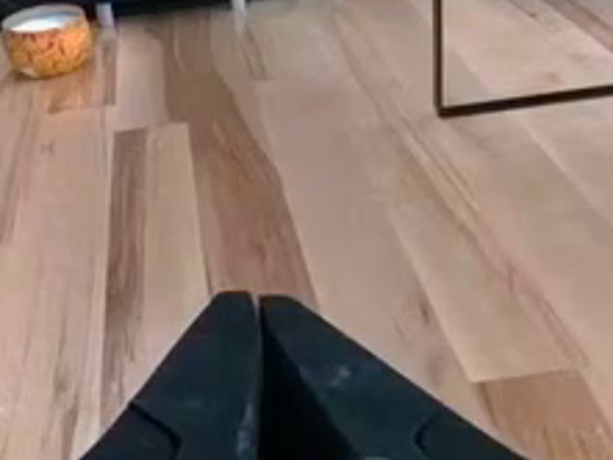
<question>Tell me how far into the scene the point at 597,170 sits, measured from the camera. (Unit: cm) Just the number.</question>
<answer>45.8</answer>
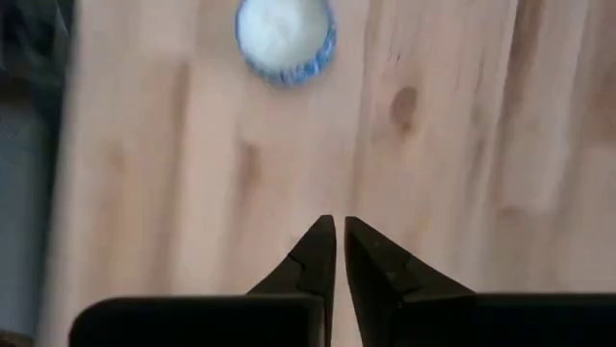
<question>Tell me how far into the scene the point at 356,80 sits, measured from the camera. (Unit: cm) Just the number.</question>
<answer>21.9</answer>
